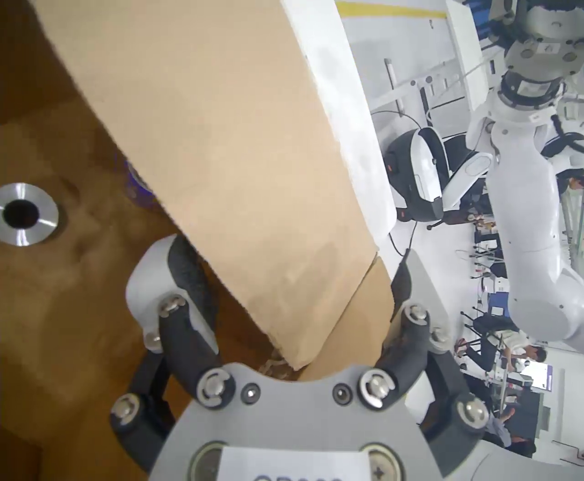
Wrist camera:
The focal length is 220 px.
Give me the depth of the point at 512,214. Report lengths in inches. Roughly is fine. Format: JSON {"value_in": 13}
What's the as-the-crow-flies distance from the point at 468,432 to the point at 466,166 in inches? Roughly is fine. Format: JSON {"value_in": 75}
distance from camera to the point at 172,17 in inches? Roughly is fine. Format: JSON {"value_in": 3}
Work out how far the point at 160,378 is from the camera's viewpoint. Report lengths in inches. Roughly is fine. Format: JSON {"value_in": 3}
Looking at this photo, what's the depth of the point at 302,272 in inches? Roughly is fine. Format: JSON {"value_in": 5}
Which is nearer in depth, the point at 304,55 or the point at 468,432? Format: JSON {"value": "point at 468,432"}
